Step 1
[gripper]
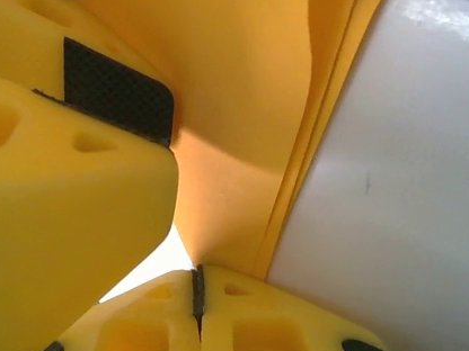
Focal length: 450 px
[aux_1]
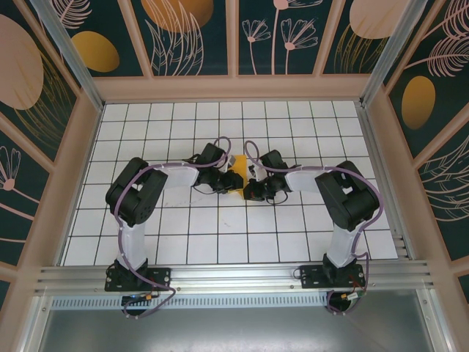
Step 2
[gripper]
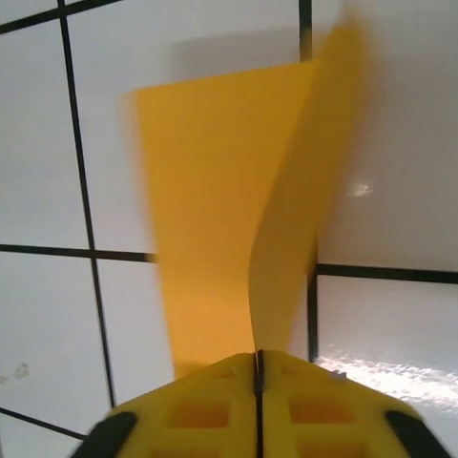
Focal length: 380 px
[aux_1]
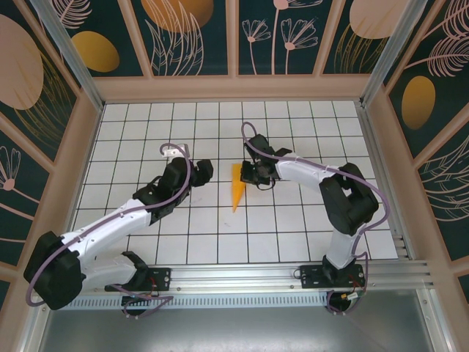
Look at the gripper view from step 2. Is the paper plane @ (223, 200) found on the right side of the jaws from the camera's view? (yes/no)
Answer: No.
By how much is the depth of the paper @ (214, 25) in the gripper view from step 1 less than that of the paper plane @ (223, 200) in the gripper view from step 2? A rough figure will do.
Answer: 5cm.
